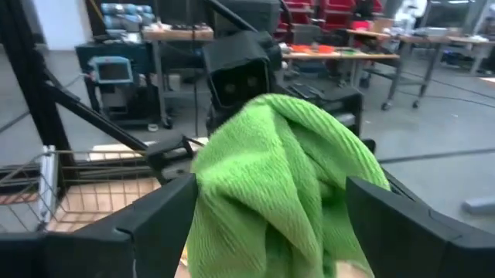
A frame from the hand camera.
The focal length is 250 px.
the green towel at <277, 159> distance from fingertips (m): 0.013
